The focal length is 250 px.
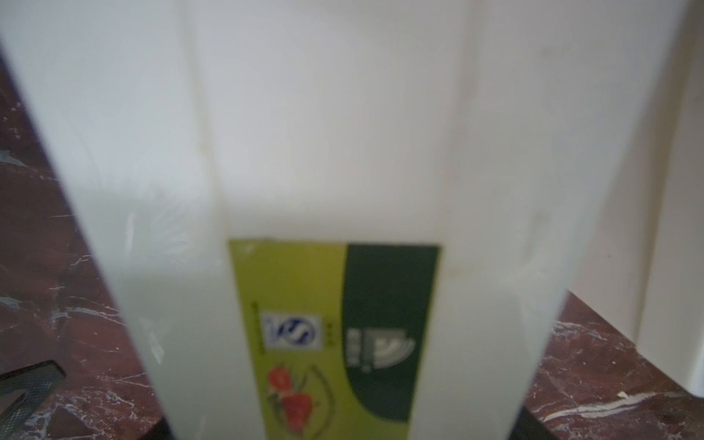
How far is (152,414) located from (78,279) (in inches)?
5.13

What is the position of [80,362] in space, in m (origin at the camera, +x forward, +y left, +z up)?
(0.197, 0.212, -0.109)

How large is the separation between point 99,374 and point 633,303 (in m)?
0.359

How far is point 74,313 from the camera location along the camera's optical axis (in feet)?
0.598

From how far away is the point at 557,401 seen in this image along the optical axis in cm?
21.2

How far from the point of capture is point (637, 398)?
210 millimetres

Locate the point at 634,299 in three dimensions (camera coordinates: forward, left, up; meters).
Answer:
(0.117, -0.137, -0.037)

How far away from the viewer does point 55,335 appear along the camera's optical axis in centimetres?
18.9

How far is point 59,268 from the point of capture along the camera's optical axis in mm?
171

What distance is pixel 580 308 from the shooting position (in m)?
0.181

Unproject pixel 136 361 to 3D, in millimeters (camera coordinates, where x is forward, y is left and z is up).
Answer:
(197, 168, -108)

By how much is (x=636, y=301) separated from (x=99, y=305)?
32.5 cm

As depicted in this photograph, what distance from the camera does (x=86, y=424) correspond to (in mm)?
221

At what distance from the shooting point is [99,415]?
0.217m

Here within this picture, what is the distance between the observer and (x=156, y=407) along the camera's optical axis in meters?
0.214

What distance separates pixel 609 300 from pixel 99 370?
0.355m
